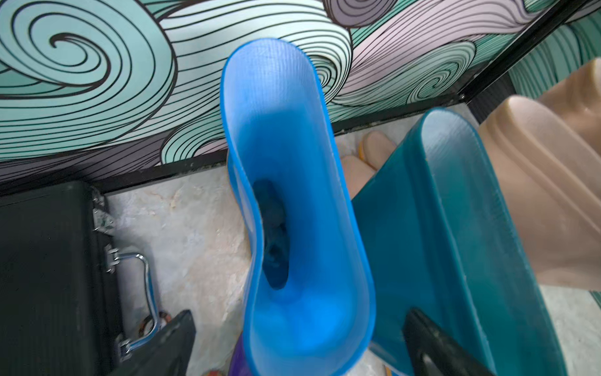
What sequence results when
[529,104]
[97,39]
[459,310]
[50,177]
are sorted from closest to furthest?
[459,310] < [529,104] < [97,39] < [50,177]

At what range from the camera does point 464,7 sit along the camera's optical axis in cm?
35.3

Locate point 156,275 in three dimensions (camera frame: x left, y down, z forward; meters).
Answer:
(0.203, 0.116, 0.311)

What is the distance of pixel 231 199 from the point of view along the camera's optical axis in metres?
0.368

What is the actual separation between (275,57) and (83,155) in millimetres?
335

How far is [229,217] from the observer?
1.175ft

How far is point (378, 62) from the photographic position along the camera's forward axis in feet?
1.274

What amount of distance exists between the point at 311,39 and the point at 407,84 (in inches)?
11.05

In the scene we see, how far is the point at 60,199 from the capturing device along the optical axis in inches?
10.45

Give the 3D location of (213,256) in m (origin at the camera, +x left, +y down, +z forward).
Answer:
(0.131, 0.096, 0.335)

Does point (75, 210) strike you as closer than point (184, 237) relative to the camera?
Yes

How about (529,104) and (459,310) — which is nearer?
(459,310)

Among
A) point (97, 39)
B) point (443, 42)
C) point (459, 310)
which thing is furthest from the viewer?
point (443, 42)

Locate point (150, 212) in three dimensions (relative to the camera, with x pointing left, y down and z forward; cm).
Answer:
(22.8, 3.5, 33.7)

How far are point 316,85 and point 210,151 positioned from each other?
0.317 meters

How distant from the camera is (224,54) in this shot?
0.882 feet

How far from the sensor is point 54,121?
0.839 ft

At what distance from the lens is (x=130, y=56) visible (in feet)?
0.757

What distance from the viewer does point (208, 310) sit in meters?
0.310

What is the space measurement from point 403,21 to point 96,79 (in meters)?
0.401

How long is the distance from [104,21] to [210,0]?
0.311 feet

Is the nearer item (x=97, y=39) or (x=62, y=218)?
(x=97, y=39)

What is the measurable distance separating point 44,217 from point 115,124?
0.418ft
